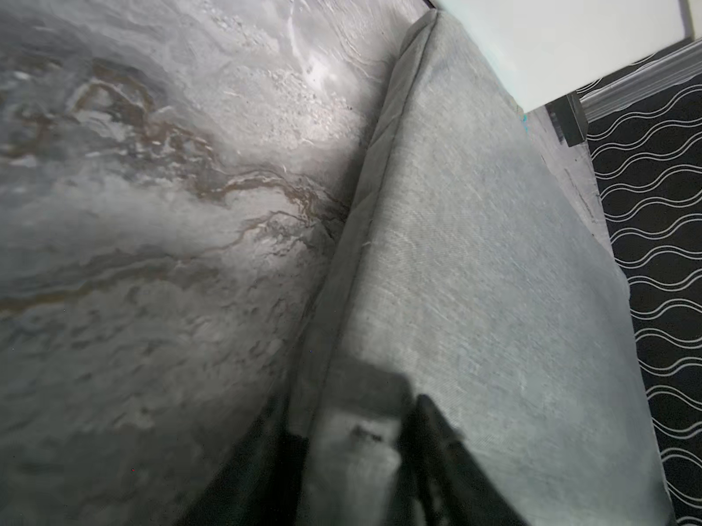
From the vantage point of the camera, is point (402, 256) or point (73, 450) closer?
point (73, 450)

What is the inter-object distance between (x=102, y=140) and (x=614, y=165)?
2.606ft

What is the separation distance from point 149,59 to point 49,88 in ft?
0.095

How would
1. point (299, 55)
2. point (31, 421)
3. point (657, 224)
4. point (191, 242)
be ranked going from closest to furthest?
point (31, 421) < point (191, 242) < point (299, 55) < point (657, 224)

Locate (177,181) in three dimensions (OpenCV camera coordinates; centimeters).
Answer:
(-5.5, -2.4, 9.3)

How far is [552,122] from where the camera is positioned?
40.8cm

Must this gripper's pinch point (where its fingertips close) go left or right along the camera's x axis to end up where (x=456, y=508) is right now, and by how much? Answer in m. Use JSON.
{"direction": "right", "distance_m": 0.021}

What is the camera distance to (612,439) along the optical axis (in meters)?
0.199

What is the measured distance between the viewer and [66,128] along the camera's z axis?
0.258ft

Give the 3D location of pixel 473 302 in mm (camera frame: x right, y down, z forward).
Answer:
(52, 15, 124)

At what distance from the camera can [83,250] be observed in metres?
0.077

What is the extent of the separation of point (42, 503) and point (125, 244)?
5.6cm

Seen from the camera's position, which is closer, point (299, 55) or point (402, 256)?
point (402, 256)

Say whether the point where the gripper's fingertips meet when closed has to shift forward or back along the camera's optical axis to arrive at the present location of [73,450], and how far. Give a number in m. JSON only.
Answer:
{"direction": "back", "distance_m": 0.027}

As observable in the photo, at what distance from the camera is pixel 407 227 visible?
0.110 m

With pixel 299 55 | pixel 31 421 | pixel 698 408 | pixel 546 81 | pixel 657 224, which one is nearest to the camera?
pixel 31 421

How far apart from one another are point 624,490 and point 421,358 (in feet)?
0.705

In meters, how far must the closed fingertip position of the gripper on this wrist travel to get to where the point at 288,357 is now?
0.030

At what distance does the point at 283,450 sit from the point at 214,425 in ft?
0.071

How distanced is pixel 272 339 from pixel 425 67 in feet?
0.457

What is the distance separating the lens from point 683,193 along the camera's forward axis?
498 millimetres

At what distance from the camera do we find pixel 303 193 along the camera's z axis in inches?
4.78

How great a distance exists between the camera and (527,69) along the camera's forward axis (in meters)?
0.250

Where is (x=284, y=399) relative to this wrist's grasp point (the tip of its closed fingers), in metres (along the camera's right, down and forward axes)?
(-0.023, -0.006, 0.002)

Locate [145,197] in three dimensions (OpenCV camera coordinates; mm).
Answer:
(-61, -18, 87)

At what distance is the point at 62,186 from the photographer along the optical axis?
7.6 cm

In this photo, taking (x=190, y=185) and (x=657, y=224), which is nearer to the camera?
(x=190, y=185)
